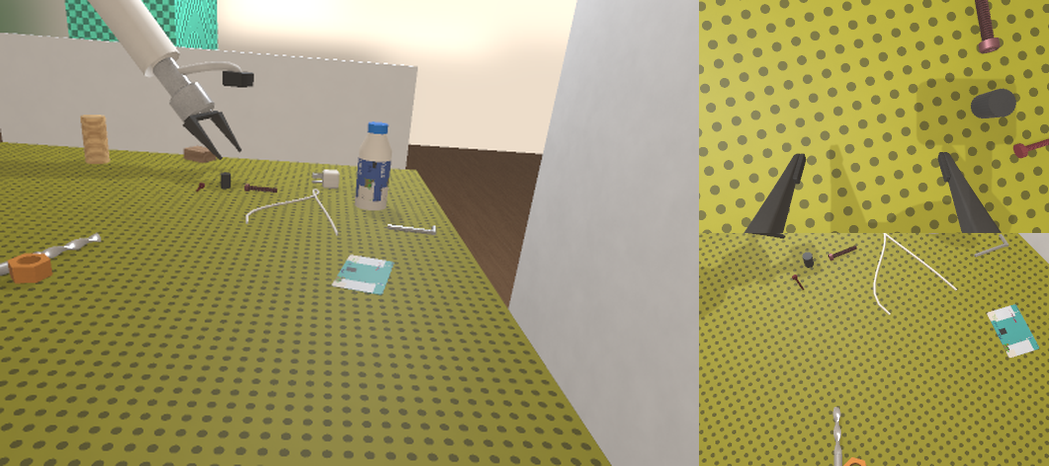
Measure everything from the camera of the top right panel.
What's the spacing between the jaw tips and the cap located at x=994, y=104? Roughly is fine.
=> 8 cm
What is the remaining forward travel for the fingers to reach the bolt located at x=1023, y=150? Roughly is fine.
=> 2 cm
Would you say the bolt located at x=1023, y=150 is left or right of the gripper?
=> right
